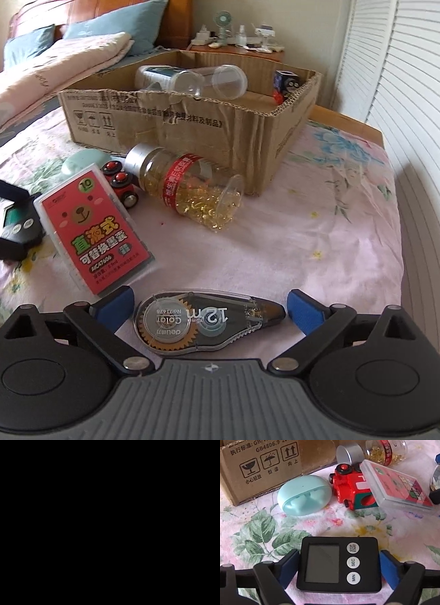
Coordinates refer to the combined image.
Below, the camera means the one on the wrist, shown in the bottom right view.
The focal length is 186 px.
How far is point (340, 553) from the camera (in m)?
0.152
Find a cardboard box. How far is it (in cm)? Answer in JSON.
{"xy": [302, 447], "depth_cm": 20.4}
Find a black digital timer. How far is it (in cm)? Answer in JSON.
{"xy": [338, 565], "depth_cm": 14.5}
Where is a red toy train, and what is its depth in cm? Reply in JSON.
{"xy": [352, 489], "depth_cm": 18.8}
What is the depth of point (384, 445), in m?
0.222
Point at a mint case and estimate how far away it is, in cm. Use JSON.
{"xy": [305, 498], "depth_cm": 18.8}
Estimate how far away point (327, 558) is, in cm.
15.0
